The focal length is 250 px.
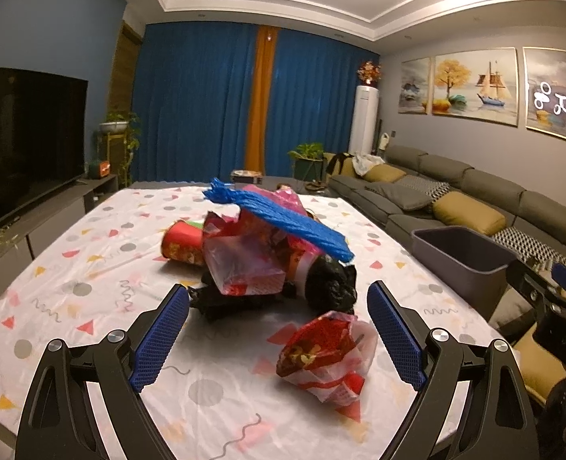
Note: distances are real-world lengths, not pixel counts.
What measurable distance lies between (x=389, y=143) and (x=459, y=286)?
3277 mm

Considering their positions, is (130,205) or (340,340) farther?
(130,205)

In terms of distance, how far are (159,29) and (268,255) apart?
3826 mm

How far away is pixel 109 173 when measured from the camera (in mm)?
1779

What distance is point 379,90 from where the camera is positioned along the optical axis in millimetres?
3113

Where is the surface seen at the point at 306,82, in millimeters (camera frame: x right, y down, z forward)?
(335, -2070, 2997)

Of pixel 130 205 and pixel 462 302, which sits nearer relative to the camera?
pixel 462 302

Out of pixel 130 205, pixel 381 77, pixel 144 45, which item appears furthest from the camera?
pixel 381 77

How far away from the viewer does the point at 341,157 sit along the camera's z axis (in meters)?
2.874

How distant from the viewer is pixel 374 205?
1.898m

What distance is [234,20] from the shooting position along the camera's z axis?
7.765ft

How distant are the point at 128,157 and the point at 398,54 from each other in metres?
3.729

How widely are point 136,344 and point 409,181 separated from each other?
8.249ft

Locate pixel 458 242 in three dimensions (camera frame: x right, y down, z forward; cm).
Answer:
(47.4, 3.9, 53.5)

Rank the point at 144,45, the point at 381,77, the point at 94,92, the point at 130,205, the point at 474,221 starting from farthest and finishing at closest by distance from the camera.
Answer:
the point at 381,77, the point at 144,45, the point at 94,92, the point at 474,221, the point at 130,205

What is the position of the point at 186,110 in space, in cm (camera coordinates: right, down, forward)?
(-129.7, -159.1, 282.1)

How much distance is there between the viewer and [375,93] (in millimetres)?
2922

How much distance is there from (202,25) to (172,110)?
1.344m

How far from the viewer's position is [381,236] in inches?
22.75

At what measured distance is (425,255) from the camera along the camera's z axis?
17.36 inches

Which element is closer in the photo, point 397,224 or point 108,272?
point 108,272

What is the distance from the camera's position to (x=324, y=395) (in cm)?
17.0

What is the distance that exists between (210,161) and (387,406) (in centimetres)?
336.5
